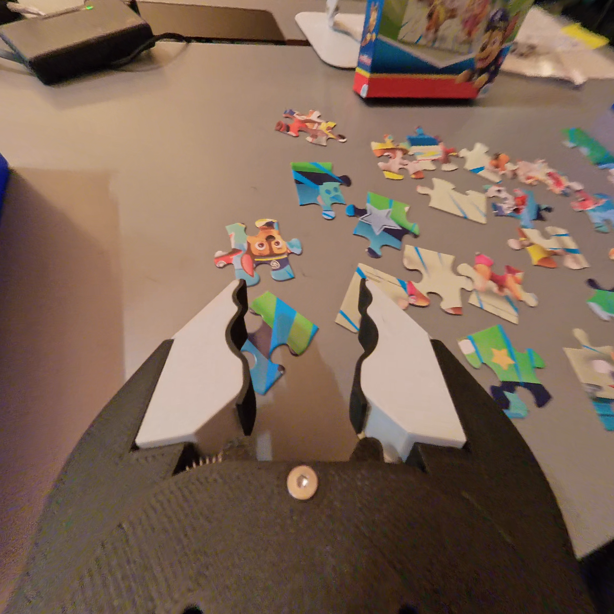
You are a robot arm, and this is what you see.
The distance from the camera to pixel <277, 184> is 241mm.
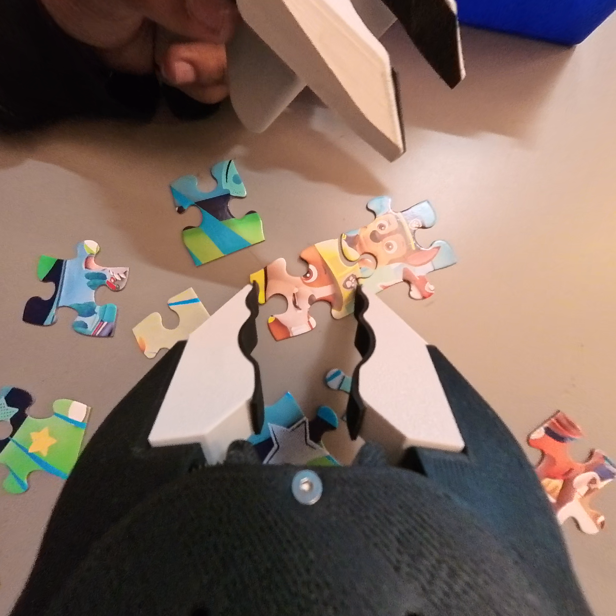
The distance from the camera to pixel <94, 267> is 163mm.
